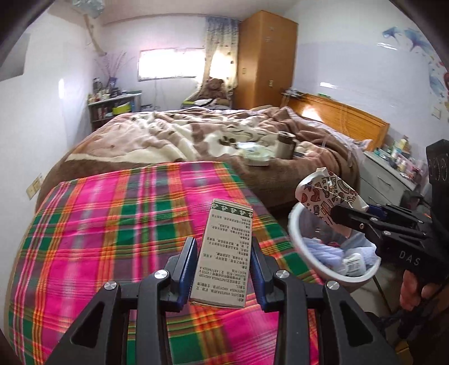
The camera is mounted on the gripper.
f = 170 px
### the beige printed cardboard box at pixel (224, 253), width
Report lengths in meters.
About 0.03m across.

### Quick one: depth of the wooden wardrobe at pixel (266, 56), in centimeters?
The wooden wardrobe at pixel (266, 56) sits about 151cm away.

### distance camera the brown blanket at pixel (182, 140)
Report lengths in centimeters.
Depth: 74cm.

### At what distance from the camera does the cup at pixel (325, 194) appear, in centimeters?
Somewhere near 15cm.

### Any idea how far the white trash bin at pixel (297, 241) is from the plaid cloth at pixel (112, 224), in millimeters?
Around 345mm, point to point.

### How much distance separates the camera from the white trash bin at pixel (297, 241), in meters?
Close to 0.29m.

